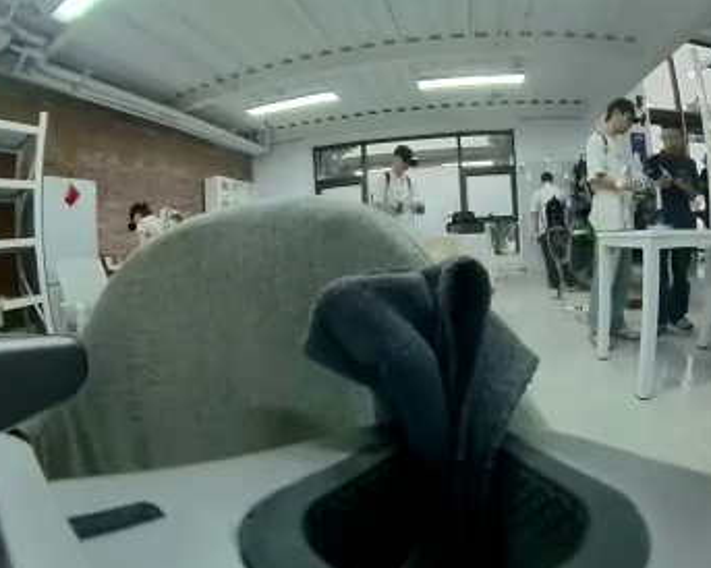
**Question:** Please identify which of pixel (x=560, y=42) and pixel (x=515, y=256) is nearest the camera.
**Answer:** pixel (x=560, y=42)

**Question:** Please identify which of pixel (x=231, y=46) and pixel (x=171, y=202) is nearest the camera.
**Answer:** pixel (x=231, y=46)

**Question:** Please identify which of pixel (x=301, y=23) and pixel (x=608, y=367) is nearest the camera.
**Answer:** pixel (x=608, y=367)

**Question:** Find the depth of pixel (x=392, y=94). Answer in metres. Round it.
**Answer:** 4.1

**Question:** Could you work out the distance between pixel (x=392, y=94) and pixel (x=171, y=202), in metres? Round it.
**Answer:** 3.3

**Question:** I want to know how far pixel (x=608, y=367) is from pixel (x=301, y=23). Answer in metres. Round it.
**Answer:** 3.7

